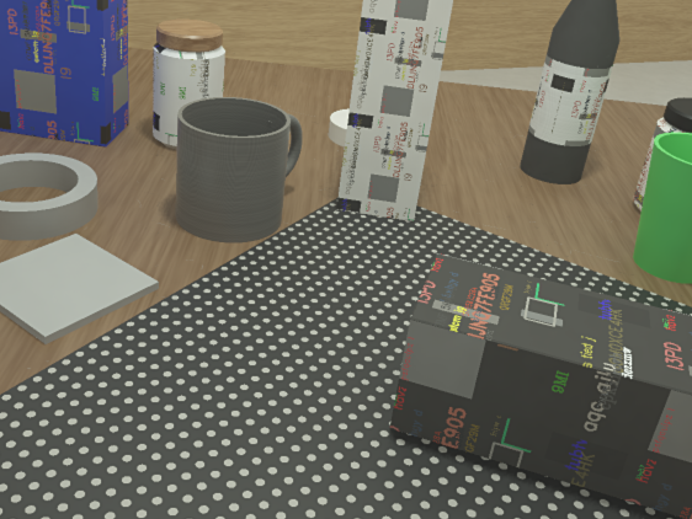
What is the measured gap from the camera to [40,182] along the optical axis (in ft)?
2.106

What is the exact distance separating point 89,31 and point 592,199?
48.1 cm

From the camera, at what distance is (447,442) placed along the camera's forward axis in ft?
1.439

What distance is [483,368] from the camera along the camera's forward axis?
0.410 metres

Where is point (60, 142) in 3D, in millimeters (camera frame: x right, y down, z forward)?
(-266, -110, 725)

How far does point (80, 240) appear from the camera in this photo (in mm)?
568

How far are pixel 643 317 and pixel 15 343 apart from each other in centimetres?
35.8

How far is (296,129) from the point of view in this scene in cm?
65.3

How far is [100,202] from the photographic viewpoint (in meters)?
0.633

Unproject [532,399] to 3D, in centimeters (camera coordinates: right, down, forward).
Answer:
(9.4, 7.0, 41.0)

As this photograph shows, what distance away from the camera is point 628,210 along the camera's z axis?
739 mm

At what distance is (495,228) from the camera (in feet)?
2.220

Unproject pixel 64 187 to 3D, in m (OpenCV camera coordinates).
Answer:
(-0.231, -0.059, 0.640)

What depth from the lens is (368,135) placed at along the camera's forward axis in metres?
0.633

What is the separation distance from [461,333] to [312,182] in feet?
1.107

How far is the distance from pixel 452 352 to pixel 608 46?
420 millimetres
